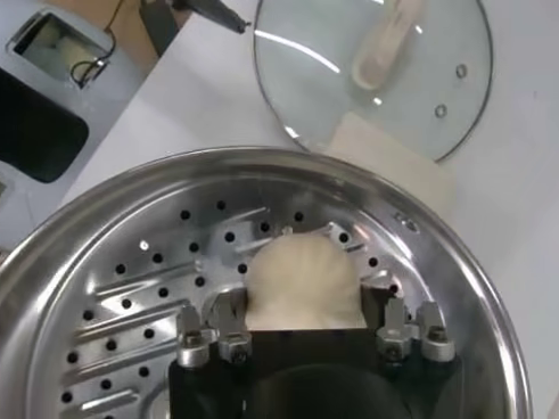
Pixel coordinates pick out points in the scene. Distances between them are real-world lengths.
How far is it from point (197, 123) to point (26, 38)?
81.4 cm

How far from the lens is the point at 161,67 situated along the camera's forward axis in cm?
39.1

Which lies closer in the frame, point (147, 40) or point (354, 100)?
point (354, 100)

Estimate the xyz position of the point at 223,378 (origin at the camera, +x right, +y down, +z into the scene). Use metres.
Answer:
(-0.021, 0.063, 0.141)

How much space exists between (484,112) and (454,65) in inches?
2.53

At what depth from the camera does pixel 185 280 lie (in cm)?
27.6

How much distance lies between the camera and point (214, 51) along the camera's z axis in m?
0.40

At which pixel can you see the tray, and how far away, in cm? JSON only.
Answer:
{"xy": [133, 330], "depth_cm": 26.9}

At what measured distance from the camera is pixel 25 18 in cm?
91.7

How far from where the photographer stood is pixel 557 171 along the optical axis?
0.43 meters

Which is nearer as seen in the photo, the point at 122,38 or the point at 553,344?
the point at 553,344

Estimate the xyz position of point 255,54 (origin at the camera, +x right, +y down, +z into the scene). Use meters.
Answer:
(-0.025, -0.164, 0.400)

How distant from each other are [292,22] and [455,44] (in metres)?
0.19

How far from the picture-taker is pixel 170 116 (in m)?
0.39

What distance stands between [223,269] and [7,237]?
835mm

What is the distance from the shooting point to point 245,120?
398mm

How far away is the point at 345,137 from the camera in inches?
16.02

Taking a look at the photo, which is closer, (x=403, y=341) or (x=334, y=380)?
(x=334, y=380)
